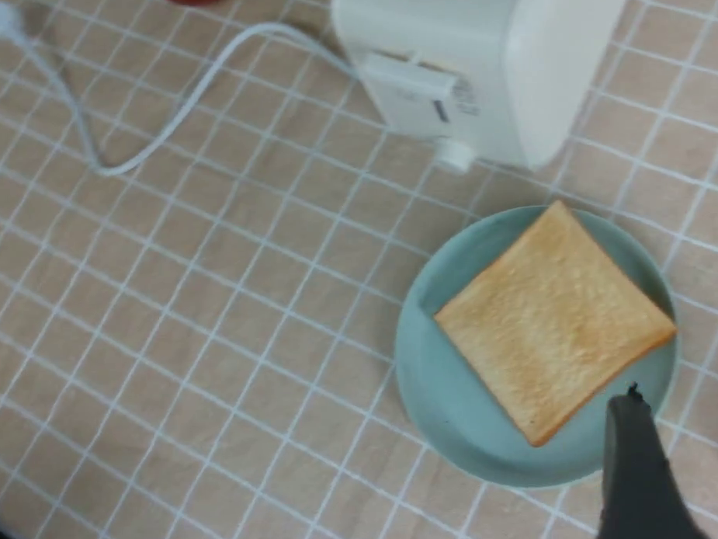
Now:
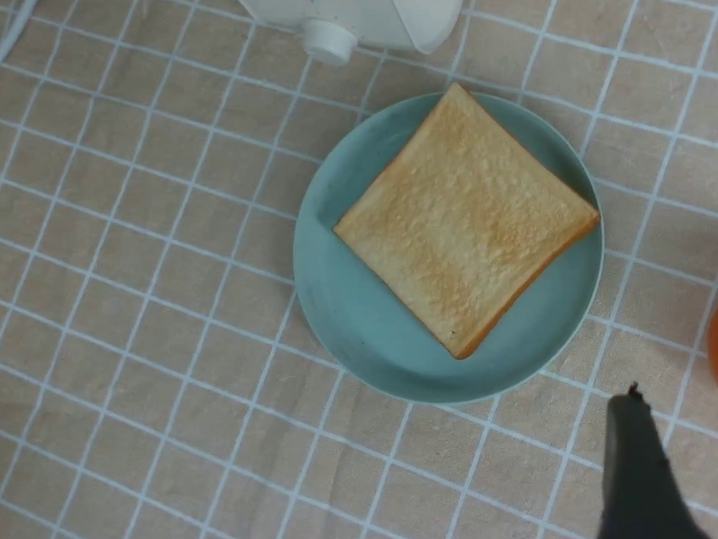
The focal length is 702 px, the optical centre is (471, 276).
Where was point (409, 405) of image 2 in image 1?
[483, 485]
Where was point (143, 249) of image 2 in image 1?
[263, 317]
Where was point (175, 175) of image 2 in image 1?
[300, 254]
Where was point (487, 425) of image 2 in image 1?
[554, 512]
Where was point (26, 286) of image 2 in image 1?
[154, 340]
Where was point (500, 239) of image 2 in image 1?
[583, 341]
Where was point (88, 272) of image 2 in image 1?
[211, 334]
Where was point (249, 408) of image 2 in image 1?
[338, 472]
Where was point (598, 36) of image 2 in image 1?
[689, 169]
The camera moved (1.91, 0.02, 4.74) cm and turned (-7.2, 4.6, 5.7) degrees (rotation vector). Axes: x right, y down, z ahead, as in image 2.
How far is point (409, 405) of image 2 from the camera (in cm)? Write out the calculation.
In image 1: (483, 485)
Lens distortion: small
With the camera's turn undone = (483, 485) rotated by (7.2, -4.6, -5.7) degrees = (443, 393)
Shift in x = 443 − 409 = 34 px
Pixels from centre = 443 − 471 = -28 px
Depth = (focal length × move right − pixels from centre × move ahead) ÷ shift = (702 × 1.91 − (-28) × 4.74) ÷ 34 = (1340.82 − (-132.72)) ÷ 34 = 1473.54 ÷ 34 = 43.3 cm
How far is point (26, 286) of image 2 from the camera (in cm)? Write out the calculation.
In image 1: (154, 340)
Lens distortion: small
With the camera's turn undone = (154, 340) rotated by (7.2, -4.6, -5.7) degrees = (90, 288)
Shift in x = 90 − 26 = 64 px
Pixels from centre = 90 − 471 = -381 px
Depth = (focal length × move right − pixels from centre × move ahead) ÷ shift = (702 × 1.91 − (-381) × 4.74) ÷ 64 = (1340.82 − (-1805.94)) ÷ 64 = 3146.76 ÷ 64 = 49.2 cm
